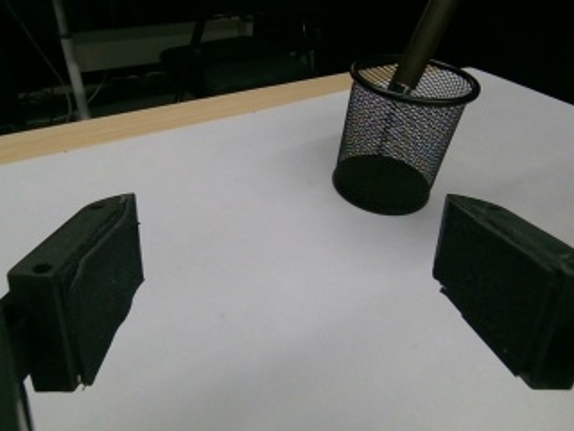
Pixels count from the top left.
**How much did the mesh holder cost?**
Can't tell from the photo.

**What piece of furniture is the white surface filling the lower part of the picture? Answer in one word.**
Table

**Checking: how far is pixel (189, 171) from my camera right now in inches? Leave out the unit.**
13

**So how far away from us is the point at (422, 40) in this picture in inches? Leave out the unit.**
12

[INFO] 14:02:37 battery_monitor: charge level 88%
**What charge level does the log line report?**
88%

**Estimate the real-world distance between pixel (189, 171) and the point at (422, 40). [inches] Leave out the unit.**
8

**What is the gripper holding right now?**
The gripper isn't holding anything; its jaws are open and empty.

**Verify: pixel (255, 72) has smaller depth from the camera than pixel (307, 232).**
no

